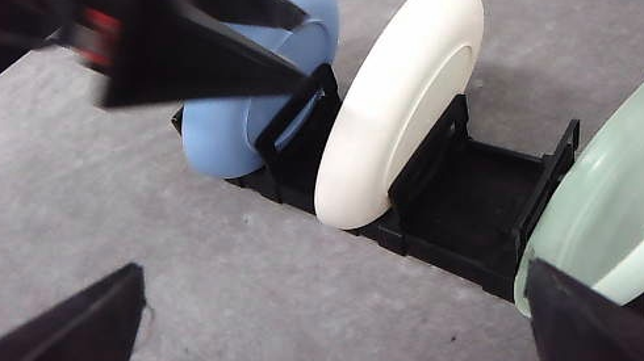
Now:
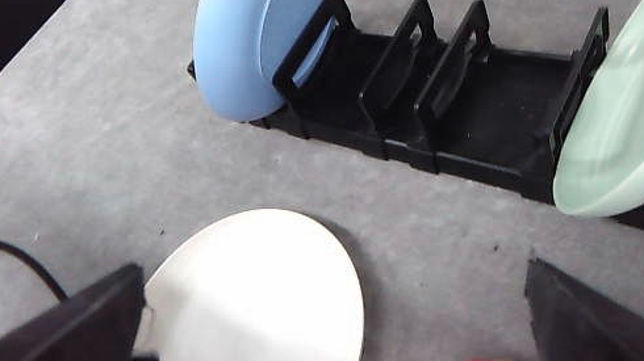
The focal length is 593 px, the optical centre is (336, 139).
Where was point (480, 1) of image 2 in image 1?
[462, 96]
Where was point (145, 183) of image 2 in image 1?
[109, 226]
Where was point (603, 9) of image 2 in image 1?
[575, 121]
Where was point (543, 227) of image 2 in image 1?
[501, 323]
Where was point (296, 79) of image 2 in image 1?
[277, 143]
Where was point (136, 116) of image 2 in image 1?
[110, 156]
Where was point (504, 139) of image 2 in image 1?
[471, 230]
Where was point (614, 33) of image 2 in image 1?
[583, 143]
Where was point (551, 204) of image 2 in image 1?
[510, 301]
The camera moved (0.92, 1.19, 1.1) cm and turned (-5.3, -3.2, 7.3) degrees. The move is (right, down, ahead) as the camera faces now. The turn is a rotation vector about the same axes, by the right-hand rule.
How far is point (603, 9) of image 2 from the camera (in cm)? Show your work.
In image 1: (575, 121)
Lens distortion: small
Without the rotation = (575, 121) rotated by (5.3, 3.2, -7.3) degrees = (609, 31)
Disparity in y = 31 - 9 = 22 px
Pixels from centre = 31 - 139 = -108 px
Depth = (focal length · move down - pixels from centre · move ahead) / disparity = (593 · 1.19 - (-108) · 1.1) / 22 = (705.67 - (-118.8)) / 22 = 824.47 / 22 = 37.5 cm
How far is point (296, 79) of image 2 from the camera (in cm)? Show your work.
In image 1: (277, 143)
Lens distortion: small
Without the rotation = (277, 143) rotated by (5.3, 3.2, -7.3) degrees = (308, 94)
Disparity in y = 94 - 79 = 15 px
Pixels from centre = 94 - 139 = -45 px
Depth = (focal length · move down - pixels from centre · move ahead) / disparity = (593 · 1.19 - (-45) · 1.1) / 15 = (705.67 - (-49.5)) / 15 = 755.17 / 15 = 50.3 cm
